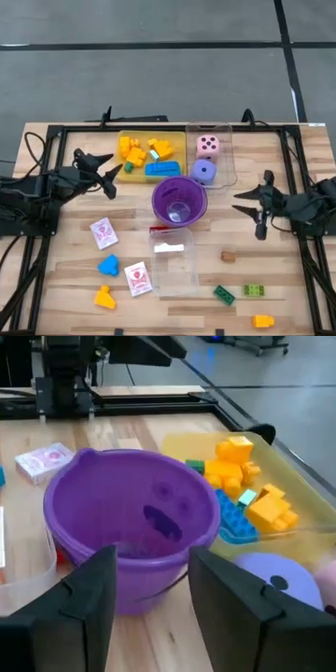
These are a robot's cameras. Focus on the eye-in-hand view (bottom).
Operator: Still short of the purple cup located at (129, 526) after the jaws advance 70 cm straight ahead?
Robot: no
